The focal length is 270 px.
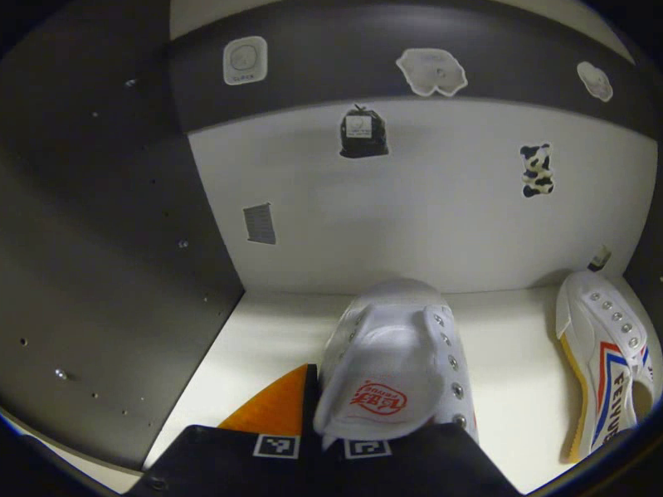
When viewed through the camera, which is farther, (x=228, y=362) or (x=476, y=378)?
(x=228, y=362)

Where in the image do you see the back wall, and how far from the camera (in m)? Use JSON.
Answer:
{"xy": [421, 197], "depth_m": 0.184}

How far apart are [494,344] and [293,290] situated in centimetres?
20.7

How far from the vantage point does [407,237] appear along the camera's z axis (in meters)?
0.21

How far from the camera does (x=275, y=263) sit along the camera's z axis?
250 mm

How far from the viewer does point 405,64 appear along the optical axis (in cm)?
12.4

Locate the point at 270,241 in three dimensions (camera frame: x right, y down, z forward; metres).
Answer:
(-0.054, -0.007, 0.233)

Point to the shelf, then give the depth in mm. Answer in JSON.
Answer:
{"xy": [255, 338], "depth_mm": 227}

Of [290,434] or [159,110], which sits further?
[159,110]

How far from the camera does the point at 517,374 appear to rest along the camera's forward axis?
0.15m

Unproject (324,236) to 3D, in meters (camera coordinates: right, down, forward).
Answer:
(-0.005, -0.012, 0.220)

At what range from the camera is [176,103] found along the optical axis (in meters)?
0.16

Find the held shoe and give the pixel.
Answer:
(394,375)

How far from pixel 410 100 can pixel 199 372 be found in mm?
293

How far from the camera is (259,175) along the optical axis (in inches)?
7.56

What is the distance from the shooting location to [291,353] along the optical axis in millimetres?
209

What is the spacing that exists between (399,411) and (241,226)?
0.20 m

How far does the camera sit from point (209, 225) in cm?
22.8

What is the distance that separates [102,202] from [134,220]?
0.03 m

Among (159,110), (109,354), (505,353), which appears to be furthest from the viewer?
(505,353)
